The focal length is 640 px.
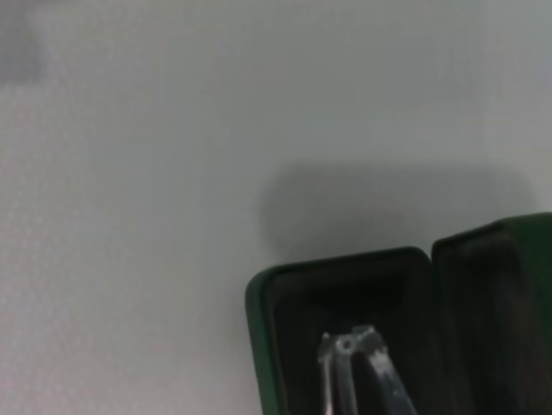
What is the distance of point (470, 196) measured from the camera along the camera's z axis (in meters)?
0.248

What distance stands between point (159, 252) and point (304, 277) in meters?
0.048

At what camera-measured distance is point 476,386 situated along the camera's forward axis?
195mm

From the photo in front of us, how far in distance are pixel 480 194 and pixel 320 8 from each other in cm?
9.4

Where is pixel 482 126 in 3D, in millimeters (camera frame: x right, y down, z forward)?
(82, -32, 256)

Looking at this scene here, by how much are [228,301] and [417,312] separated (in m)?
0.062

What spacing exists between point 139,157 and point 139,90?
2.3 centimetres

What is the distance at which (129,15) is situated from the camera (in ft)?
0.738

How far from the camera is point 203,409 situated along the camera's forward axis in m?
0.205

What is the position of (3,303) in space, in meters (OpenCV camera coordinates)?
(-0.081, 0.029, 0.196)

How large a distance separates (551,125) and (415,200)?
2.92 inches

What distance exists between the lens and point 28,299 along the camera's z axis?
0.198m

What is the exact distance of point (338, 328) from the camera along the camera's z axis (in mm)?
200

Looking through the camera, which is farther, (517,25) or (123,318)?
(517,25)

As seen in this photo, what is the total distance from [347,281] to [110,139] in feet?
0.295

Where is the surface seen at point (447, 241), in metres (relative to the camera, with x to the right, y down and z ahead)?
(0.053, 0.011, 0.199)

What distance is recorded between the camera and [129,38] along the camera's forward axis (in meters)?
0.223

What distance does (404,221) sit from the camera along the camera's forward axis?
23.7cm

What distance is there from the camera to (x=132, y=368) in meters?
0.201

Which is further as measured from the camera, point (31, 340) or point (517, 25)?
point (517, 25)
